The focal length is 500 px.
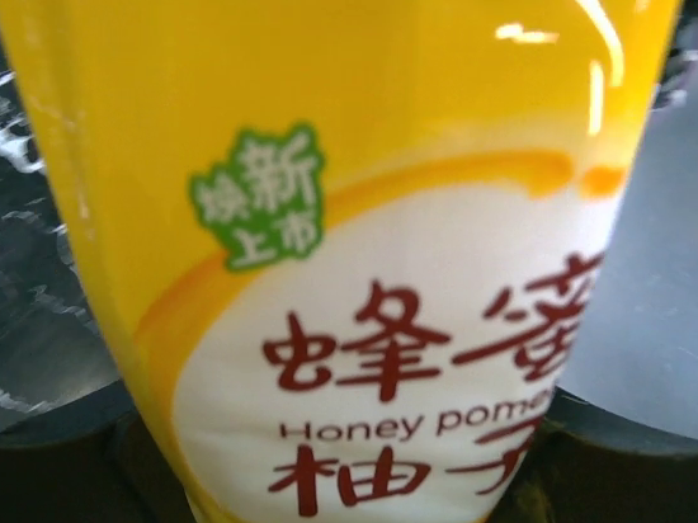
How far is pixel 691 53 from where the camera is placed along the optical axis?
0.443 metres

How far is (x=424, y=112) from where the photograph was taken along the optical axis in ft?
0.158

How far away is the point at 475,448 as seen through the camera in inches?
2.68

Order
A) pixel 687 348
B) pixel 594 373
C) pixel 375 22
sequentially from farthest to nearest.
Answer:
pixel 687 348
pixel 594 373
pixel 375 22

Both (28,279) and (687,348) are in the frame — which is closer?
(28,279)

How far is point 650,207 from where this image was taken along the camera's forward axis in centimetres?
42.3

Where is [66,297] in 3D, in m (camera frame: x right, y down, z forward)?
(-0.153, 0.020, 0.264)

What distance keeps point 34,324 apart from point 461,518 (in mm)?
260

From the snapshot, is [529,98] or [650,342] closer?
[529,98]

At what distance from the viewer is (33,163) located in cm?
26.0

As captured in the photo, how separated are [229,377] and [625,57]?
0.056 metres

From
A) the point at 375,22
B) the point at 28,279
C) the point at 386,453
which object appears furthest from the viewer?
the point at 28,279

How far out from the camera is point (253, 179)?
1.97 inches

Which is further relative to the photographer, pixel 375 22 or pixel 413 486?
pixel 413 486

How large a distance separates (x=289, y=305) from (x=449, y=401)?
0.97 inches

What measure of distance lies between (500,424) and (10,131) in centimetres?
28.9

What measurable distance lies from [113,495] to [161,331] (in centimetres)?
3.0

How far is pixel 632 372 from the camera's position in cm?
41.3

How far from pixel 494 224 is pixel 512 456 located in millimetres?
39

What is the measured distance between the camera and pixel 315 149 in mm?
49

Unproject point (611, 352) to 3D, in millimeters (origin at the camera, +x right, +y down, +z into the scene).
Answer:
(215, 75, 404)

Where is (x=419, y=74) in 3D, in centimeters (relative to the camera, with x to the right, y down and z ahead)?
(0.7, -1.8, 4.7)

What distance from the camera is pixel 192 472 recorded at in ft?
0.241
